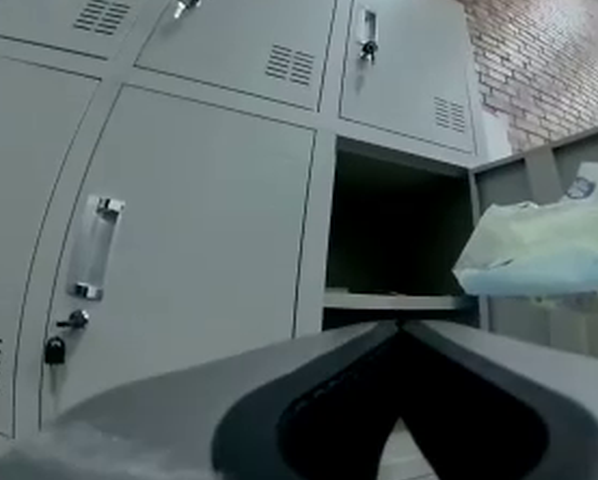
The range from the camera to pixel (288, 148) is 41.7 cm.
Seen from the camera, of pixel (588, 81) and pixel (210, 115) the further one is pixel (588, 81).
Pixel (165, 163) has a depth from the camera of 38.0 cm.
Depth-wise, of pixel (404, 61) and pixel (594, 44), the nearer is pixel (404, 61).
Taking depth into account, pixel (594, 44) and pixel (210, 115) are 278.9 cm apart.
